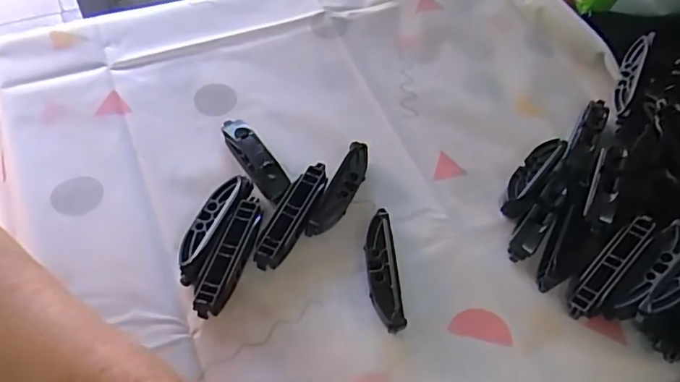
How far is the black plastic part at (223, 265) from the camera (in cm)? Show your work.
Edge pixels: (255, 197), (200, 317)
Actual size ~ 8.2 cm
Size in the image = sqrt((255 - 200)**2 + (317 - 197)**2) = 132 px
Focal length ~ 550 px
Distance from the camera = focal length * actual size / size in the image = 550 * 8.2 / 132 = 34.2 cm
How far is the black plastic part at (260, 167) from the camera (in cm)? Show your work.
Edge pixels: (225, 121), (283, 195)
Actual size ~ 6.5 cm
Size in the image = sqrt((283 - 225)**2 + (195 - 121)**2) = 94 px
Distance from the camera = focal length * actual size / size in the image = 550 * 6.5 / 94 = 38.0 cm
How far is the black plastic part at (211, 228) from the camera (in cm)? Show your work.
Edge pixels: (246, 177), (180, 281)
Actual size ~ 7.9 cm
Size in the image = sqrt((246 - 180)**2 + (281 - 177)**2) = 123 px
Distance from the camera = focal length * actual size / size in the image = 550 * 7.9 / 123 = 35.3 cm
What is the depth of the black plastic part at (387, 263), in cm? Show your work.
Edge pixels: (375, 214), (395, 333)
Actual size ~ 7.7 cm
Size in the image = sqrt((395 - 375)**2 + (333 - 214)**2) = 121 px
Distance from the camera = focal length * actual size / size in the image = 550 * 7.7 / 121 = 35.0 cm
